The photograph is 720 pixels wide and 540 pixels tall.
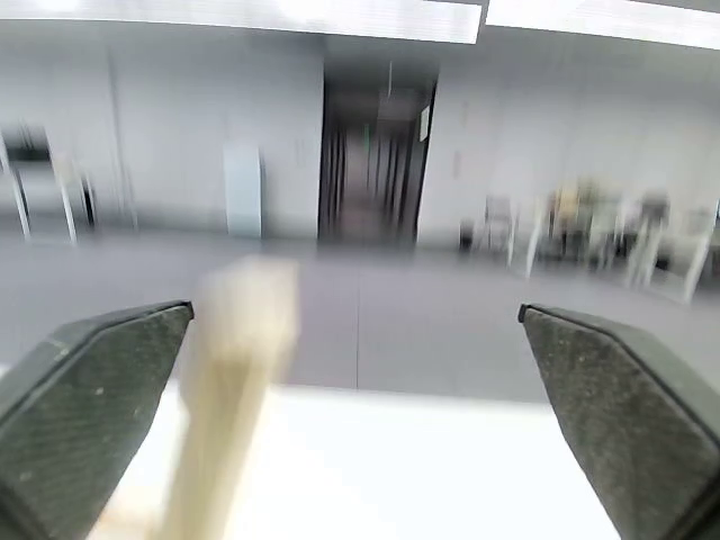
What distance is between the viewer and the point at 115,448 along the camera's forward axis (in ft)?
0.226

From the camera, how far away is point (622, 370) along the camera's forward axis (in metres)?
0.062

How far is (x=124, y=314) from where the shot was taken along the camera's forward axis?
7.5 cm

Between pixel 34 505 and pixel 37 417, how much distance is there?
13 mm

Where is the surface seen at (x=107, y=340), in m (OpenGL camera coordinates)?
(-0.049, -0.010, -0.066)

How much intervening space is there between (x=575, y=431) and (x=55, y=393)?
0.324 ft

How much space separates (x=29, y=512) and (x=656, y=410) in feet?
0.316

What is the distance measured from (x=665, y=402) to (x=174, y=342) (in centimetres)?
10.6

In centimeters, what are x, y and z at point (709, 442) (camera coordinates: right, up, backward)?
(4.8, -2.1, -4.6)

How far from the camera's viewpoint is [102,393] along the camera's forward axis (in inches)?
2.57

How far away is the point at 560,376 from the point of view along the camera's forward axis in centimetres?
8.0

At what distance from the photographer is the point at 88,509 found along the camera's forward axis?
6.0cm

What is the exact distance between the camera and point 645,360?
5.9 cm

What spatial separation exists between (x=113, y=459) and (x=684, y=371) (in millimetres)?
107

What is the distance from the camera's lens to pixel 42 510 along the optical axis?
0.165ft

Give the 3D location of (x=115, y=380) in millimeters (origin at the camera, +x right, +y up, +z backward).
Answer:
(-49, -18, -69)

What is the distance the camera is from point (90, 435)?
6.1 centimetres
